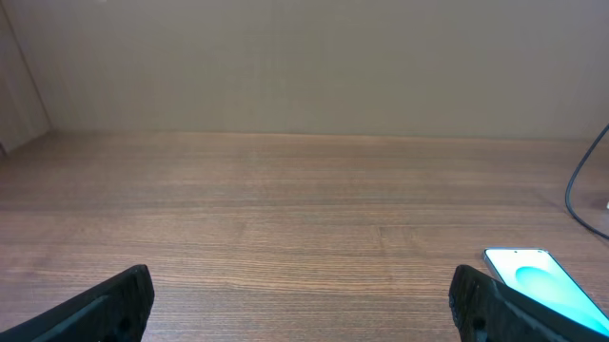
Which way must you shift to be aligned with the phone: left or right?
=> right
